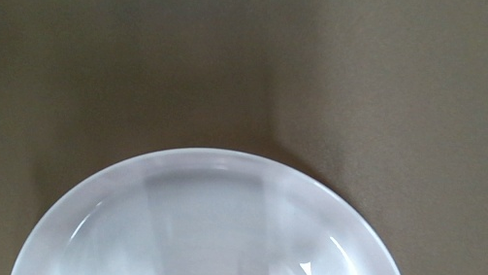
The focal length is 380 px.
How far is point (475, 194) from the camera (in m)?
0.167
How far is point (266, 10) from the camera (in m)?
0.157
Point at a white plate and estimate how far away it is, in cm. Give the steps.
Position in the image: (167, 219)
Endpoints: (17, 262), (394, 263)
Apparent size = √((394 − 17)² + (263 − 262)²) = 377 px
Physical size ≈ 16.4 cm
Distance from the camera = focal length × physical size ÷ apparent size = 380 × 16.4 ÷ 377 = 16.5 cm
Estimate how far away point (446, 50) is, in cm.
15.6
